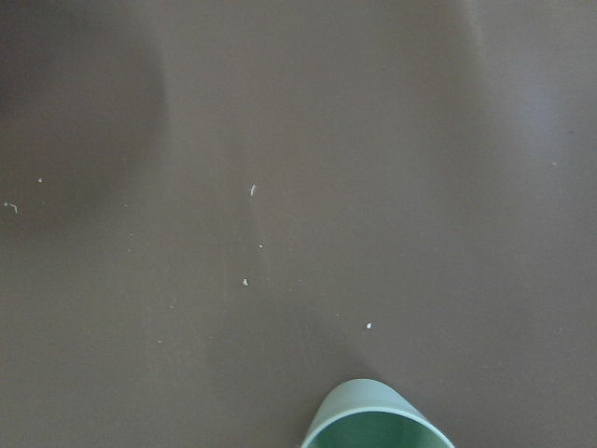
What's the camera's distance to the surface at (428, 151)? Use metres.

0.277

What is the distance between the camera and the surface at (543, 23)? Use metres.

0.278

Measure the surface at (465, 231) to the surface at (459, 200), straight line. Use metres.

0.020

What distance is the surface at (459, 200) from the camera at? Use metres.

0.274

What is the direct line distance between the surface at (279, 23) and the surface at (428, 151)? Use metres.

0.131

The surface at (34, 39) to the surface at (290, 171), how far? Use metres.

0.206

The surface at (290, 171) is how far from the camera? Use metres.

0.283

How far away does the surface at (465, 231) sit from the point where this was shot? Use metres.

0.272

